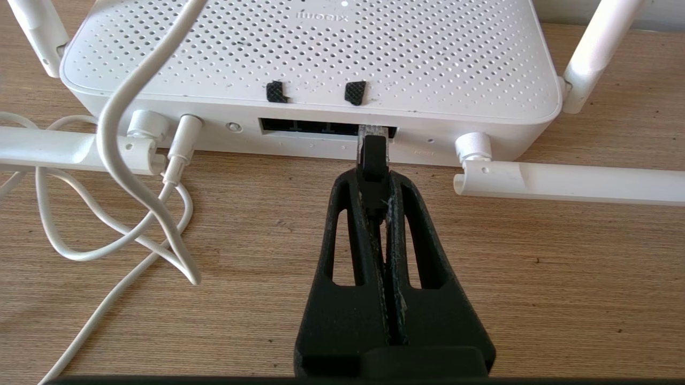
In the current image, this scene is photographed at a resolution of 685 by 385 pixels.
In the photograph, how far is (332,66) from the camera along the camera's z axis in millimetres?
157

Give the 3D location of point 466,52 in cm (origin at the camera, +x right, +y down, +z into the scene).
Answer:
(5.9, -6.8, 16.2)

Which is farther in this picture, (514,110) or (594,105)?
(594,105)

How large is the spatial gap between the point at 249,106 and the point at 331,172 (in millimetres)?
51

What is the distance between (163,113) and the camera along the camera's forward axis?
0.15 meters

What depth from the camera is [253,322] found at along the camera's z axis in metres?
0.14

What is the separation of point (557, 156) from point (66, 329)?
24.4 cm

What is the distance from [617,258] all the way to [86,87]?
25.1 centimetres

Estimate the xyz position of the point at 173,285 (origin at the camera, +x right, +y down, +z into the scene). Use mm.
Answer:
(-73, 39, 145)

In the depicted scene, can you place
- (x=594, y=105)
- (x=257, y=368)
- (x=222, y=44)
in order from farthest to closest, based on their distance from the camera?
(x=594, y=105) > (x=222, y=44) > (x=257, y=368)

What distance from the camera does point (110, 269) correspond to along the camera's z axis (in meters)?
0.15

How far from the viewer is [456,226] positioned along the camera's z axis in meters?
0.16

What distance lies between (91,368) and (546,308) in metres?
0.18

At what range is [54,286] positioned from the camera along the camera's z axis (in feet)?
0.47

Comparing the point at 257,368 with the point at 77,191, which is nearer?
the point at 257,368

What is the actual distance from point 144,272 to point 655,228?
0.24m

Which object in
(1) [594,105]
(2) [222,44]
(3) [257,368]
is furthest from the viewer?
(1) [594,105]

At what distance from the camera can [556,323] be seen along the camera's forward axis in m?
0.14

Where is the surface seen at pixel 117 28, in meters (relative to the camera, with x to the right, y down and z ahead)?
(-0.109, -0.081, 0.162)

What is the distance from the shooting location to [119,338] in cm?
13.5

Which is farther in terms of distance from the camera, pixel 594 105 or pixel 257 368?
pixel 594 105

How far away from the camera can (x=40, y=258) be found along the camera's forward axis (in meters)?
0.15

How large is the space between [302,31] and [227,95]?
0.05 metres
